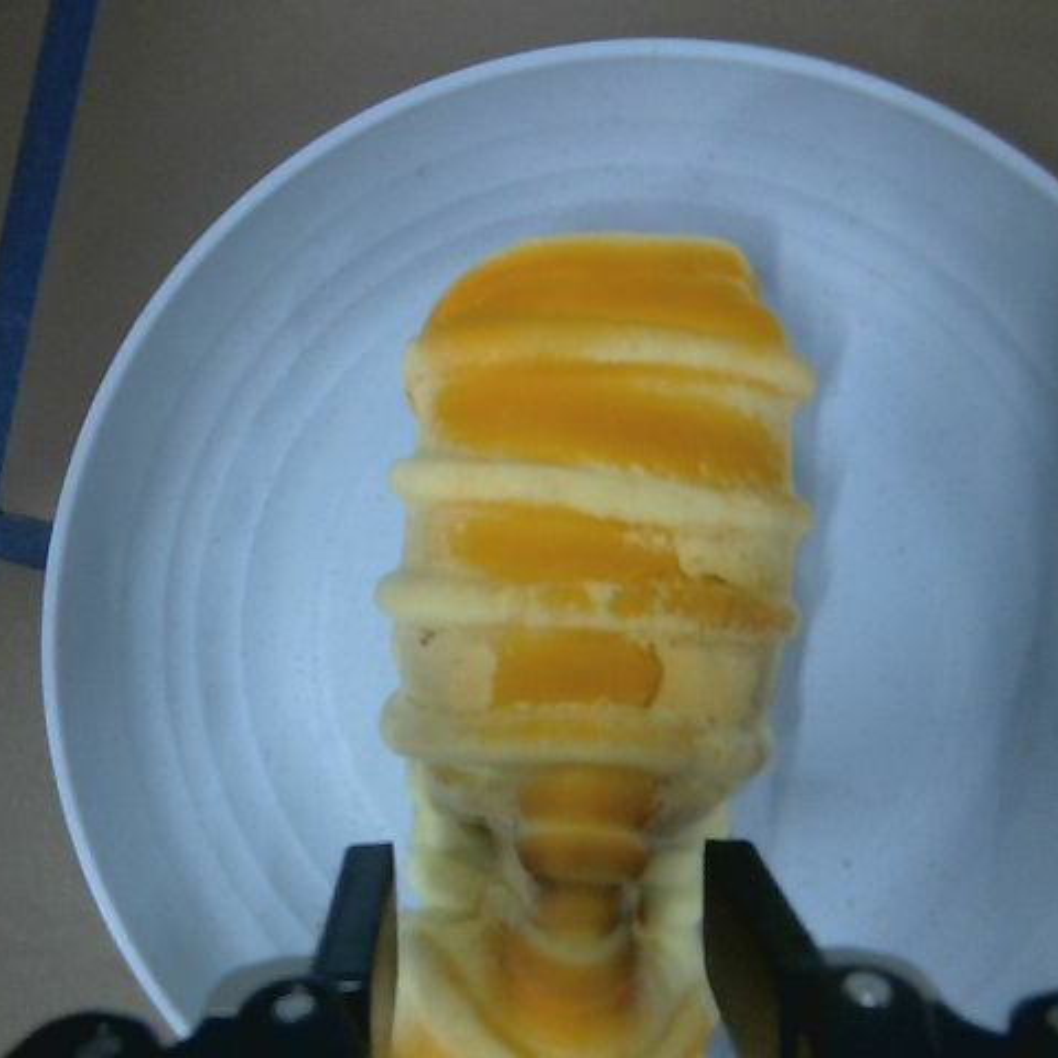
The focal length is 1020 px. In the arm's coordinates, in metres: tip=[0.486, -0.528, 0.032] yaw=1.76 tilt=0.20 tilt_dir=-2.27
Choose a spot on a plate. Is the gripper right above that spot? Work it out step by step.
Plate: at (959, 810)
Going straight down, the gripper lands at: (549, 905)
Error right in the image ≈ 0.072 m
Error up in the image ≈ 0.009 m
Image right, in the arm's axes = (cos(yaw), sin(yaw)) = (cos(1.76), sin(1.76)) = (-0.188, 0.982)
Image up, in the arm's axes = (-sin(yaw), cos(yaw)) = (-0.982, -0.188)
Move = error right * image right + error up * image up = 0.072 * (-0.188, 0.982) + 0.009 * (-0.982, -0.188) = (-0.022, 0.069) m
Goal = tip + move = (0.486, -0.528) + (-0.022, 0.069) = (0.464, -0.459) m
Distance to move = sqrt((-0.022)^2 + 0.069^2) = 0.072 m
Lined up (within 0.02 m)? 0.072 >= 0.02, so no
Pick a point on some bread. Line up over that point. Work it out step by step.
Bread: at (587, 600)
Going straight down, the gripper lands at: (549, 905)
Error right in the image ≈ 0.008 m
Error up in the image ≈ 0.047 m
Image right, in the arm's axes = (cos(yaw), sin(yaw)) = (cos(1.76), sin(1.76)) = (-0.188, 0.982)
Image up, in the arm's axes = (-sin(yaw), cos(yaw)) = (-0.982, -0.188)
Move = error right * image right + error up * image up = 0.008 * (-0.188, 0.982) + 0.047 * (-0.982, -0.188) = (-0.048, -0.001) m
Goal = tip + move = (0.486, -0.528) + (-0.048, -0.001) = (0.438, -0.529) m
Distance to move = sqrt((-0.048)^2 + (-0.001)^2) = 0.048 m
Lined up already (within 0.02 m)? 0.048 >= 0.02, so no
